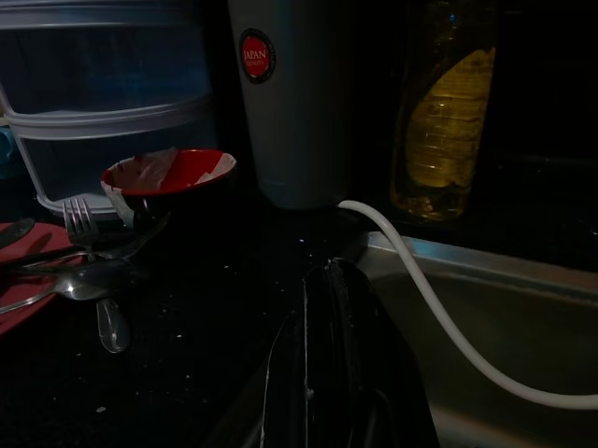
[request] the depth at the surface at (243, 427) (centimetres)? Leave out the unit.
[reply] 22.2
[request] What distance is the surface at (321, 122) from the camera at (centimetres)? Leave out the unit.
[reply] 37.6
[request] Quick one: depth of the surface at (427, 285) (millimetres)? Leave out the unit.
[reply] 355
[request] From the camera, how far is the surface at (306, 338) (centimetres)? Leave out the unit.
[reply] 7.5
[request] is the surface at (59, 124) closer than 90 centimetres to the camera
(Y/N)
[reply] Y
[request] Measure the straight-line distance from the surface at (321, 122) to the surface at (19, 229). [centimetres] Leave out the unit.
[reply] 30.5
